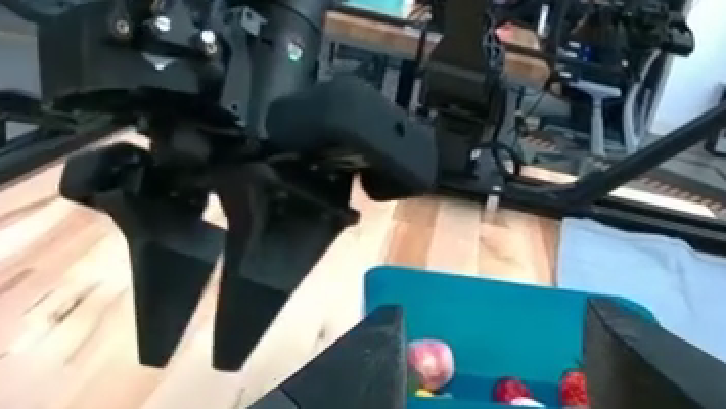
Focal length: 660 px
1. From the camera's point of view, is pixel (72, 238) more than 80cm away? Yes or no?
No
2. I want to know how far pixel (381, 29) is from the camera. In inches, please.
77.7in
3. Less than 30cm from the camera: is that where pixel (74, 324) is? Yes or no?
No
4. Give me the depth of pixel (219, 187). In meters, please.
0.268m
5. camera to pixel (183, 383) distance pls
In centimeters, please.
38.2cm
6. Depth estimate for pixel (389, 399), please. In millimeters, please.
84mm
